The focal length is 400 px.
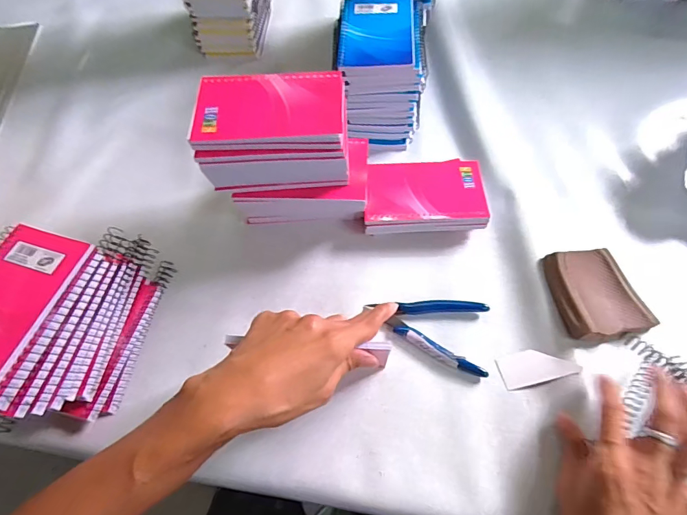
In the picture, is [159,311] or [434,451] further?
[159,311]

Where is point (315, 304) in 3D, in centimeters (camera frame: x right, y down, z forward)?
(-2.9, 5.0, 42.4)

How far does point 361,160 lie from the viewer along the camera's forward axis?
0.406 metres

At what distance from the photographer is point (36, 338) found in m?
0.307

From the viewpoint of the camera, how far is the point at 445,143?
52.1 cm

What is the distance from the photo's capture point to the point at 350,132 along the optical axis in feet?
1.663

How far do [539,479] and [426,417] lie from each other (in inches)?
3.91

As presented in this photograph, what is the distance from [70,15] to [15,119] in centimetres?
24.7

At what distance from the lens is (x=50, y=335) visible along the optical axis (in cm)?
31.4

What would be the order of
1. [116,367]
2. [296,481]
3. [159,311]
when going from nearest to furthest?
1. [296,481]
2. [116,367]
3. [159,311]

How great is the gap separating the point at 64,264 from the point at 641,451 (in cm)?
46.5

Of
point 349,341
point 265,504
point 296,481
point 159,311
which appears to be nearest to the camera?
point 349,341

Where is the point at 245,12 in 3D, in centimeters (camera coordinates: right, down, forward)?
(-14.1, -35.2, 57.6)

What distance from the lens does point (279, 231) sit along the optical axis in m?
0.467

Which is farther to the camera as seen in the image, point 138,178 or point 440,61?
point 440,61

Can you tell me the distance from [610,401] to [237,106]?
0.396 metres

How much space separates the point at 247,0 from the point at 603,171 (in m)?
0.525

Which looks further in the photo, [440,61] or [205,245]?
[440,61]

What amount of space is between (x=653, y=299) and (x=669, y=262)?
52 millimetres

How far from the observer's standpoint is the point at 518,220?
0.449 m

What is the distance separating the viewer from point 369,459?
0.345 metres

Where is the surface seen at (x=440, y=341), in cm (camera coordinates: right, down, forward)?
(9.7, 8.3, 39.8)

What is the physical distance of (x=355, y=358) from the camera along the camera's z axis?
1.010ft
